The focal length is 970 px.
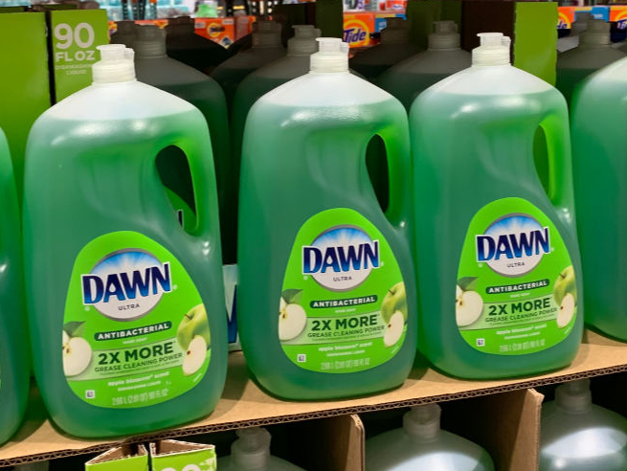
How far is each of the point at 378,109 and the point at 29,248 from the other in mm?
413

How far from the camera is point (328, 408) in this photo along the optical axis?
113 cm

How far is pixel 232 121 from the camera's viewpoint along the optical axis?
1.45 meters

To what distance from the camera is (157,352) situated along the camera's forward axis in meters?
1.05

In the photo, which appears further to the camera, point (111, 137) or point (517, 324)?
point (517, 324)

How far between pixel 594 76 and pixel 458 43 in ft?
0.76

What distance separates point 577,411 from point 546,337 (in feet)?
0.51

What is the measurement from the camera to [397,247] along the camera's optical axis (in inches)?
45.1

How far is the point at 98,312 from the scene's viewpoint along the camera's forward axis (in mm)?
1027

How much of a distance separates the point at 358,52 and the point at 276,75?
1.58 feet

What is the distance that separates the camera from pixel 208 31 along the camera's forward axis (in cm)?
448

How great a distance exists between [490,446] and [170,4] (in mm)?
6068

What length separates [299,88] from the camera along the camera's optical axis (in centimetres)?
110

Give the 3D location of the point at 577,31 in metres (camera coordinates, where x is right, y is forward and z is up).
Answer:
(0.48, 1.75, 0.37)

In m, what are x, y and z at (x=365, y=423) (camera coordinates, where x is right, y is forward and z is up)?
(0.08, 1.45, -0.28)

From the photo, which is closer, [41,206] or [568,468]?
[41,206]

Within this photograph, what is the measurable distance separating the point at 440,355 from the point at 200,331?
12.2 inches

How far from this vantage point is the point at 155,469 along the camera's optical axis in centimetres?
103

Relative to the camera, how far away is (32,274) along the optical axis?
1.04 m

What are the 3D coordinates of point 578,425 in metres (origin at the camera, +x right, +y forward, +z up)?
(0.34, 1.28, -0.24)

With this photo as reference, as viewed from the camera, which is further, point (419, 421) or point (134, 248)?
point (419, 421)
